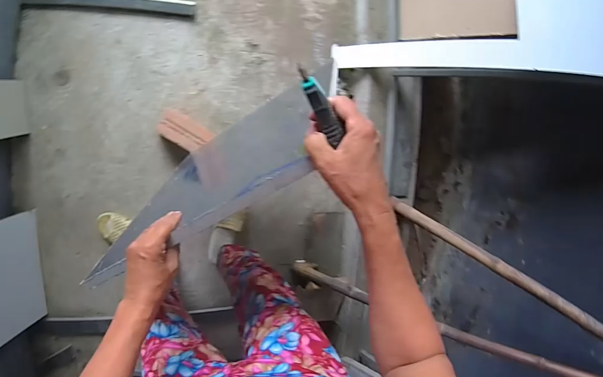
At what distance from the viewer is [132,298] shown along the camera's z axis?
0.409 meters

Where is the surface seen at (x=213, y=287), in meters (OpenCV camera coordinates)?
(-0.273, 0.319, 1.122)

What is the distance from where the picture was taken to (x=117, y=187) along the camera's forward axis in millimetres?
994

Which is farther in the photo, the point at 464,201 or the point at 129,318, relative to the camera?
the point at 464,201

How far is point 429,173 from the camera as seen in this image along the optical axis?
1482 millimetres

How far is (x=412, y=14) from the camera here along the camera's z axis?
3.216 ft

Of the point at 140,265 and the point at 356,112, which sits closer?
the point at 356,112

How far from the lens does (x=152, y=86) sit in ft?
3.213

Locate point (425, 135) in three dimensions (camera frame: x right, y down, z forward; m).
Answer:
(0.536, -0.219, 1.504)

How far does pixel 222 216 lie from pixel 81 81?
0.797 meters

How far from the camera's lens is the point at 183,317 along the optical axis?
669 mm

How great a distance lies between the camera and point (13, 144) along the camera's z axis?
83.3cm

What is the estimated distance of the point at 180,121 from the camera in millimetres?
949

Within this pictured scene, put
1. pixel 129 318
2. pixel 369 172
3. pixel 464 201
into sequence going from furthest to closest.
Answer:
pixel 464 201 > pixel 129 318 > pixel 369 172

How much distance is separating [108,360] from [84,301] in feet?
2.706

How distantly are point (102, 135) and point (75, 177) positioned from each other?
0.160m

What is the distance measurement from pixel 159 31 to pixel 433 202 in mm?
1200

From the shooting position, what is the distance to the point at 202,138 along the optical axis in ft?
3.282

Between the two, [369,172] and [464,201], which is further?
[464,201]

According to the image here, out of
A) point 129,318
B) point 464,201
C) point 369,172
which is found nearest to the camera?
point 369,172

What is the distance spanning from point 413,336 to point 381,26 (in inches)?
36.65

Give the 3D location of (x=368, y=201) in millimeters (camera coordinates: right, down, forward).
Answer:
(64, 13, 351)

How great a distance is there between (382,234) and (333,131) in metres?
0.113
